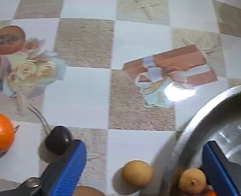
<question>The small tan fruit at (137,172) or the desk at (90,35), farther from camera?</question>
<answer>desk</answer>
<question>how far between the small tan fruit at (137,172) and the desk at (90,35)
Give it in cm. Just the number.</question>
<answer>15.1</answer>
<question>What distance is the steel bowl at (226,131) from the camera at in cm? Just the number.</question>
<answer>19.4</answer>
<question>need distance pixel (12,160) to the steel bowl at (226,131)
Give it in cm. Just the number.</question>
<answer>22.7</answer>
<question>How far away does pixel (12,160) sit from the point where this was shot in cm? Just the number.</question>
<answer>17.5</answer>
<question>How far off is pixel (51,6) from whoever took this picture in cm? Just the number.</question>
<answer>22.3</answer>
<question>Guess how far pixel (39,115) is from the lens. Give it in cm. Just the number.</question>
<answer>19.0</answer>
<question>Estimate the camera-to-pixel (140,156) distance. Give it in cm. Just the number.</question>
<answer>18.5</answer>
